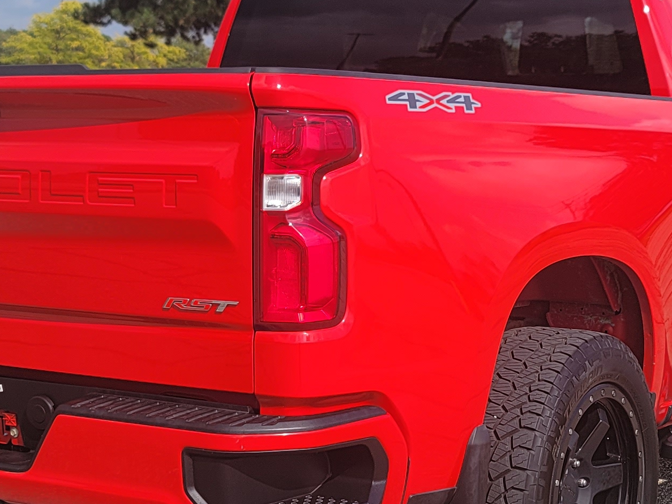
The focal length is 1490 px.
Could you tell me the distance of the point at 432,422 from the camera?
10.6ft

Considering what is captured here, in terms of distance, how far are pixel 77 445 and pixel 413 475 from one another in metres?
0.71

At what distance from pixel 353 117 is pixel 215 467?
0.75m

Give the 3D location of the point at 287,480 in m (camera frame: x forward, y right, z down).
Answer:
(3.03, -0.10, 0.47)

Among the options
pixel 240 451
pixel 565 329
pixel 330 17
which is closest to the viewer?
pixel 240 451

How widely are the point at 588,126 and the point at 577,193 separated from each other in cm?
19

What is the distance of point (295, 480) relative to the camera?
3.04 meters

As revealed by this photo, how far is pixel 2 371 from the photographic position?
3.37 meters

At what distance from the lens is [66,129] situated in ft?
10.4

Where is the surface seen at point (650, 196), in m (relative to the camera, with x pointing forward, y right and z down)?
(3.94, 0.83, -0.15)

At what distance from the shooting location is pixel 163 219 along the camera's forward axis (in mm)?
3049

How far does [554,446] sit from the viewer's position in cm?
345

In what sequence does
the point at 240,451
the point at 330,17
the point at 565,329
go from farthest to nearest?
the point at 330,17 → the point at 565,329 → the point at 240,451

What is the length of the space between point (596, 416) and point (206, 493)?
1.23m

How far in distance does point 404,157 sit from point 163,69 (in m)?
0.57

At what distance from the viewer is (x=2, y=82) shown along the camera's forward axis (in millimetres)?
3243

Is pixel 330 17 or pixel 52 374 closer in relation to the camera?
pixel 52 374

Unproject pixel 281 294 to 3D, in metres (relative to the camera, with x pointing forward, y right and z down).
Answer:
(2.95, -0.11, 0.08)

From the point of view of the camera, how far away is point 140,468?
3.04 metres

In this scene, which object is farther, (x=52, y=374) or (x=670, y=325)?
(x=670, y=325)

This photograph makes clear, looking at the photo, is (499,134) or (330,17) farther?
(330,17)

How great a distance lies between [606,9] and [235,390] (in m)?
2.08

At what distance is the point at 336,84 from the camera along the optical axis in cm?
297
